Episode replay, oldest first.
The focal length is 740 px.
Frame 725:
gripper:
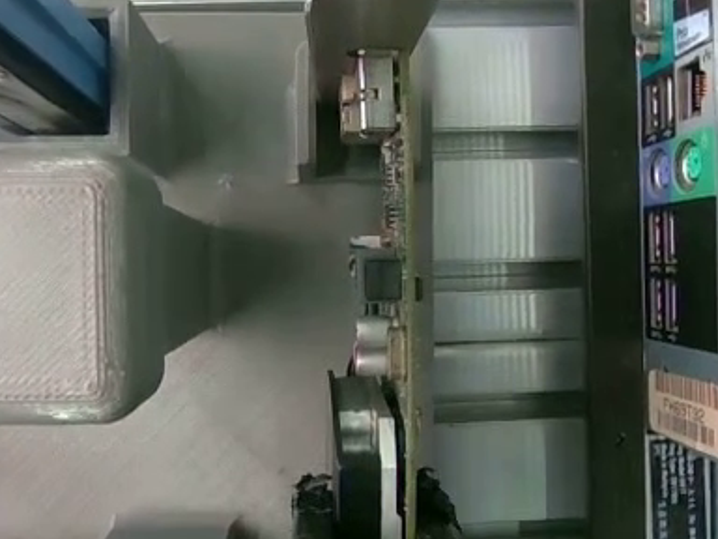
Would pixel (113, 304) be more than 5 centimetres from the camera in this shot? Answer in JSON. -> {"value": true}
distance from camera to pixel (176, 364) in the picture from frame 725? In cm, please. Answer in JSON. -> {"value_cm": 21.5}
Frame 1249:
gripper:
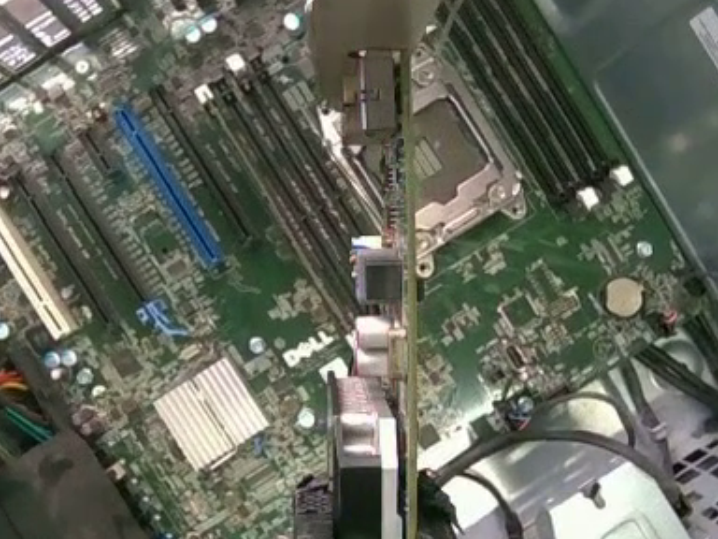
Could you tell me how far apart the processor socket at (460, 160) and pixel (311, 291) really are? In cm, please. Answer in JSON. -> {"value_cm": 10.1}
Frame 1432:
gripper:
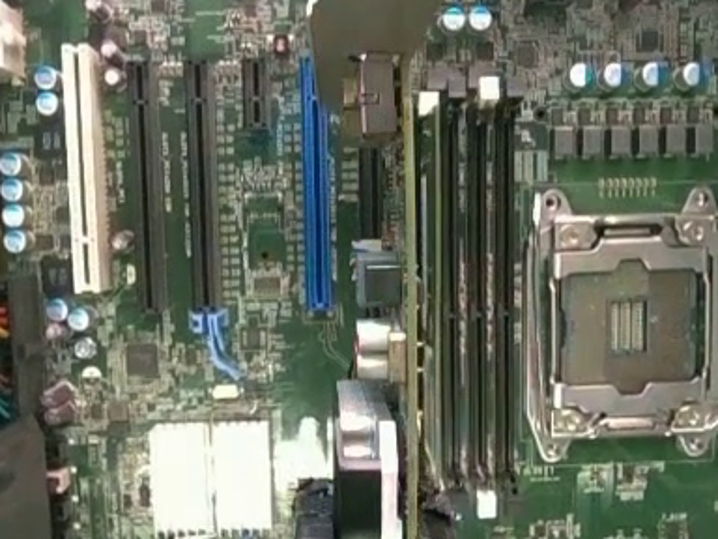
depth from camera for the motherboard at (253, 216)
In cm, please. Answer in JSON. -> {"value_cm": 27.0}
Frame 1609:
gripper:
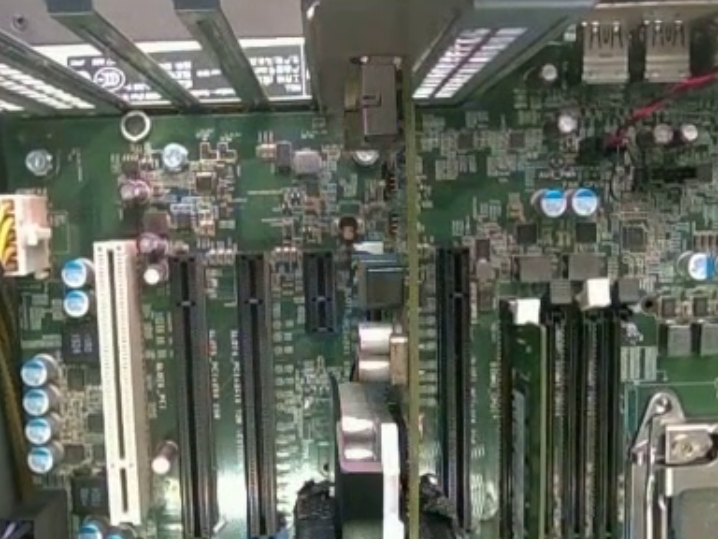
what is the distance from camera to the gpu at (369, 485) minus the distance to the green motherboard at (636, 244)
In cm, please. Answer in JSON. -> {"value_cm": -10.6}
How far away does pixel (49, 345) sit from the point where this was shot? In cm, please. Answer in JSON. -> {"value_cm": 22.5}
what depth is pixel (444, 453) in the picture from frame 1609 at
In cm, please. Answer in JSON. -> {"value_cm": 23.1}
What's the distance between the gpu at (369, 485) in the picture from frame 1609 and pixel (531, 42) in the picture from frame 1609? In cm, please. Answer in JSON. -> {"value_cm": 8.9}
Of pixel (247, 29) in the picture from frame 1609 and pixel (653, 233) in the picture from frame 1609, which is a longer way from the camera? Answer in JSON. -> {"value": "pixel (653, 233) in the picture from frame 1609"}
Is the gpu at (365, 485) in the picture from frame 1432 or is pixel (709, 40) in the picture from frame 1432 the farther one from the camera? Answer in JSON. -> {"value": "pixel (709, 40) in the picture from frame 1432"}
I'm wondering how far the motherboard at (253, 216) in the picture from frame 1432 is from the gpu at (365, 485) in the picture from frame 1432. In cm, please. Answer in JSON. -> {"value_cm": 15.9}
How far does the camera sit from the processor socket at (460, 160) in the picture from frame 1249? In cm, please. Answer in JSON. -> {"value_cm": 37.6}
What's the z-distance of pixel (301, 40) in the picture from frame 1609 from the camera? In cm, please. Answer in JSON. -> {"value_cm": 14.7}
